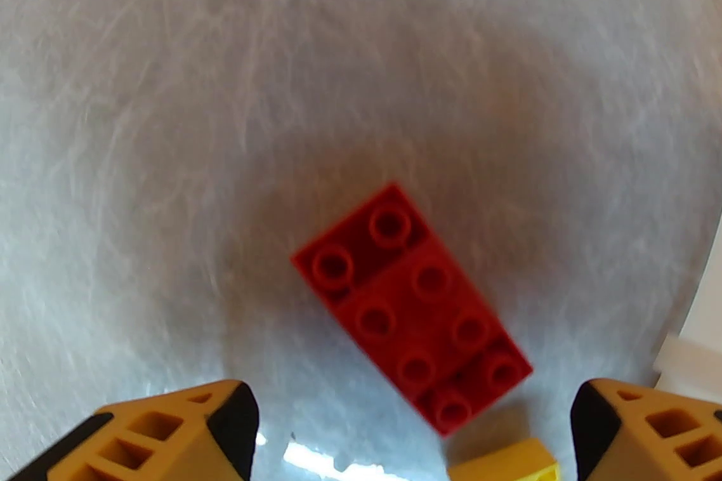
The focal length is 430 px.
If the camera had to dodge the yellow lego located at (507, 473), which way should it dodge, left or right? left
Which vertical line of a 3x3 composition grid lies closer to the yellow lego located at (507, 473): left or right? right
